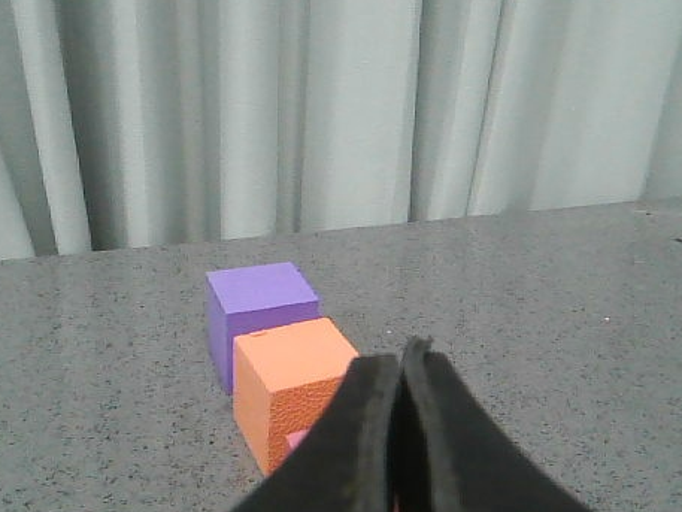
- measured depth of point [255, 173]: 27.2 inches
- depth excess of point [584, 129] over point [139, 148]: 5.6 inches
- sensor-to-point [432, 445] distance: 3.4 inches
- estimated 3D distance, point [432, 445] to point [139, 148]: 24.1 inches
